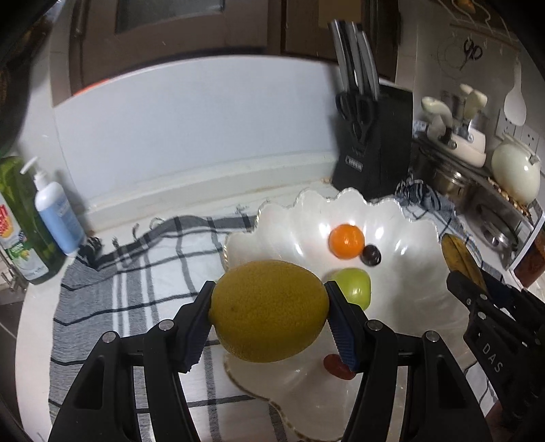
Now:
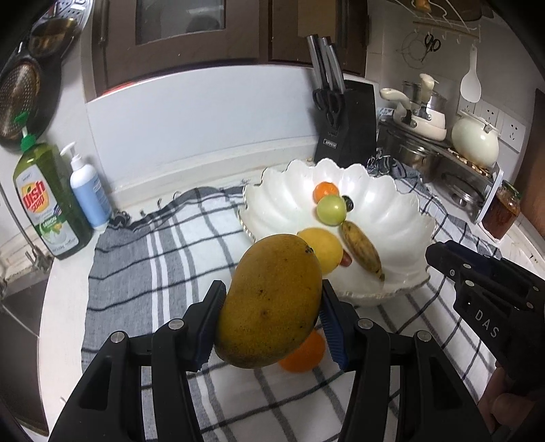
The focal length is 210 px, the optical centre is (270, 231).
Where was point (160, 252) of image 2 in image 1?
[124, 306]
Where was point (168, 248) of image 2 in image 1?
[133, 301]
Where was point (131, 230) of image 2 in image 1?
[96, 269]
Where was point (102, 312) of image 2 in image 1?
[64, 368]
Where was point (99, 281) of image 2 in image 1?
[63, 327]
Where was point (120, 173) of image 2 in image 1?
[93, 190]
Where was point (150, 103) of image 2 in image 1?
[123, 106]
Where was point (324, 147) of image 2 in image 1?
[346, 167]
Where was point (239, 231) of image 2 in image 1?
hidden
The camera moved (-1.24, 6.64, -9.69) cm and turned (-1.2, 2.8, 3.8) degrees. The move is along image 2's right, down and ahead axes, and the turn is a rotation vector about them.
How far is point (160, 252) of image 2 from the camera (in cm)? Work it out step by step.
Same point in image 1: (124, 306)
Lens distortion: too large to triangulate
Depth ≈ 28.9 cm
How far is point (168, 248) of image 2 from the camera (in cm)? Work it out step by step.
Same point in image 1: (133, 301)
Lens distortion: too large to triangulate
Depth ≈ 29.7 cm
